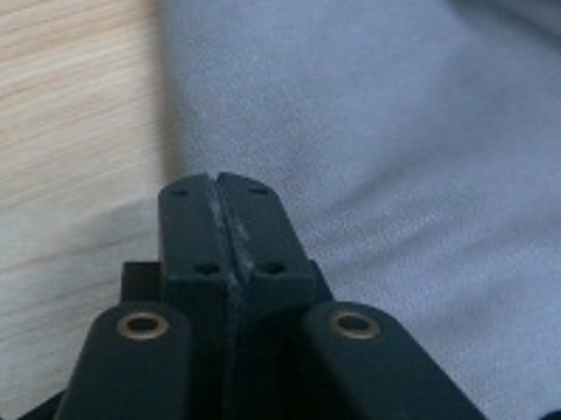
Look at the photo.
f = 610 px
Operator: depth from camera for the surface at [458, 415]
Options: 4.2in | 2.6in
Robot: 2.6in
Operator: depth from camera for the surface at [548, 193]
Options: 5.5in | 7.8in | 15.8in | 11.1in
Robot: 5.5in
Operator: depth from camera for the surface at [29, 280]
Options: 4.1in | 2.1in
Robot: 4.1in
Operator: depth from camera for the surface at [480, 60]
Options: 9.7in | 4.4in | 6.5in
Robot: 6.5in
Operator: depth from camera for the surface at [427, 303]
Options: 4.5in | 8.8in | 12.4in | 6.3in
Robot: 4.5in
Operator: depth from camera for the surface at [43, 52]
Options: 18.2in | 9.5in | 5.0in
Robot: 5.0in
